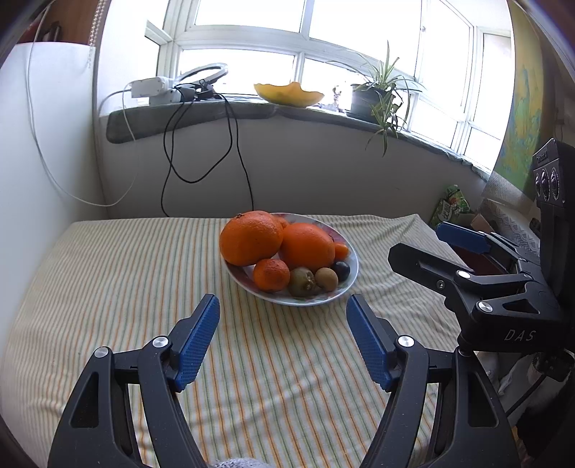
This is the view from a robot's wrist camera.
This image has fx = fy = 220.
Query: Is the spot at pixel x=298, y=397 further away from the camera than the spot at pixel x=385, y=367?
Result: Yes.
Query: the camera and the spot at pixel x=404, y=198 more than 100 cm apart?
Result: No.
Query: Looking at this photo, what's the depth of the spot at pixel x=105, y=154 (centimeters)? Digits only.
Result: 38.8
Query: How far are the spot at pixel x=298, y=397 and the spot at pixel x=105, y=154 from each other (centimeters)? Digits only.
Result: 62.3
